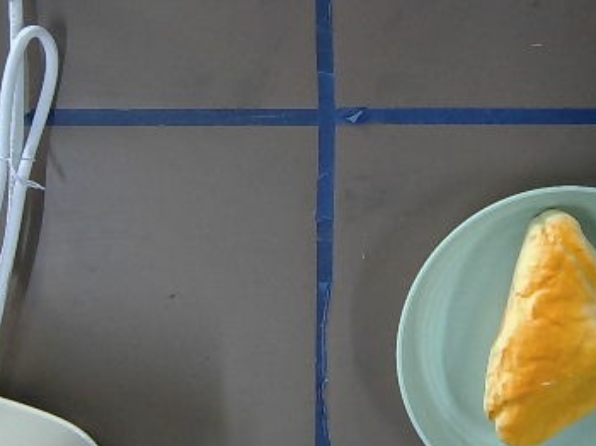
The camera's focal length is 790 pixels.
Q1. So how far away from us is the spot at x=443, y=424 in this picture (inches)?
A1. The distance between the lens and the spot at x=443, y=424 is 18.9 inches.

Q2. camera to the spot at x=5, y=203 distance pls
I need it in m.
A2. The spot at x=5, y=203 lies at roughly 0.482 meters from the camera.

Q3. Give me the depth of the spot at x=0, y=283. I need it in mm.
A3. From the viewpoint of this photo, the spot at x=0, y=283 is 482 millimeters away.

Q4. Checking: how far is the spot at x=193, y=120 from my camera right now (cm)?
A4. From the viewpoint of this photo, the spot at x=193, y=120 is 47.0 centimeters away.

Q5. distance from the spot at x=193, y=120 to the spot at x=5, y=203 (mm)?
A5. The real-world distance between the spot at x=193, y=120 and the spot at x=5, y=203 is approximately 122 millimeters.

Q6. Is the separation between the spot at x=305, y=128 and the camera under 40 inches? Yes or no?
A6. Yes.

